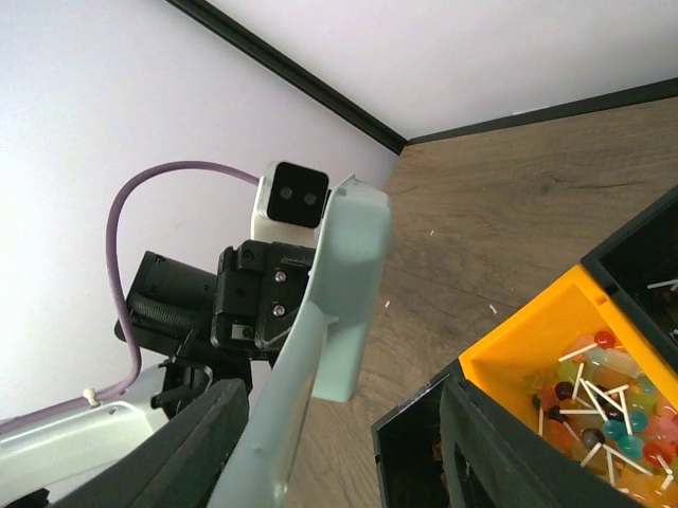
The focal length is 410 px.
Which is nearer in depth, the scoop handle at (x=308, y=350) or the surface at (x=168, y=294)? the scoop handle at (x=308, y=350)
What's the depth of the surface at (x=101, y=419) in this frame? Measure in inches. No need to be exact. 13 inches
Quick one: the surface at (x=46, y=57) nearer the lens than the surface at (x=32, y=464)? no
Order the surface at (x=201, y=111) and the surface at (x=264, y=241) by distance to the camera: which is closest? the surface at (x=264, y=241)
